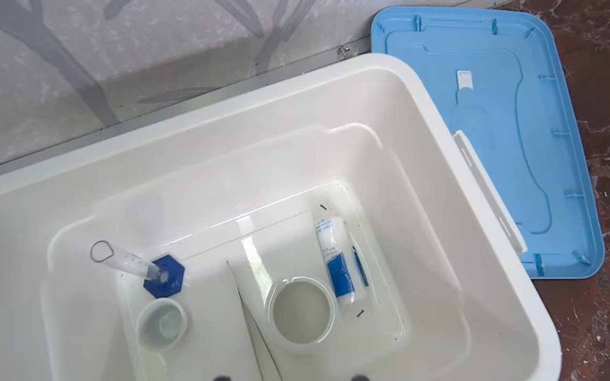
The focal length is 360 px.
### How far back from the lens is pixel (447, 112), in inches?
18.0in

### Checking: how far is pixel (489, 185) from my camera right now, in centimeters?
26.4cm

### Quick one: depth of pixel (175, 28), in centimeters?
37.3cm

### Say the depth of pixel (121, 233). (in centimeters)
33.4cm

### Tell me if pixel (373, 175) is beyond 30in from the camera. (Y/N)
N

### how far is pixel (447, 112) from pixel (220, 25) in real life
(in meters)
0.292m

